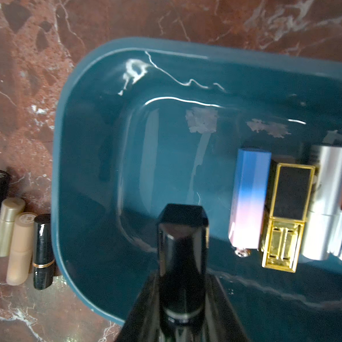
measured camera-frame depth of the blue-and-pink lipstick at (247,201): 6 inches.
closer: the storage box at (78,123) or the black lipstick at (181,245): The black lipstick.
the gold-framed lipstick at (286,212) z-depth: 5 inches.
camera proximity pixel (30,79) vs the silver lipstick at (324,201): The silver lipstick at (324,201).
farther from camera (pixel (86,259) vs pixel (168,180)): Pixel (168,180).
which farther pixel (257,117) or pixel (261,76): Pixel (257,117).
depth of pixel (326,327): 6 inches.
